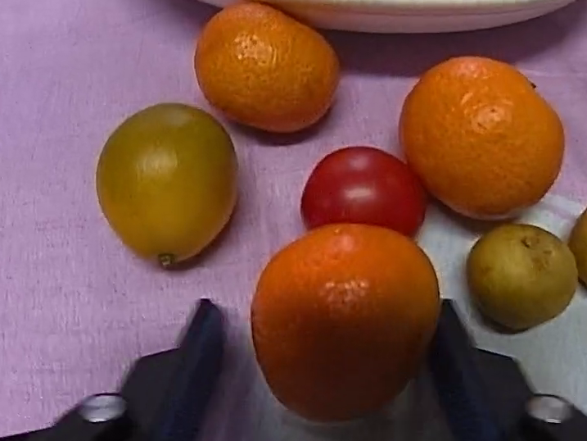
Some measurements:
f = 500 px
**From the camera, how far is the orange fruit at 347,302? Answer in centimeters. A rough figure will do.**
Approximately 9 cm.

**Determine the physical width of the orange fruit at 347,302. Answer in centimeters. A rough figure will do.**
Approximately 4 cm.

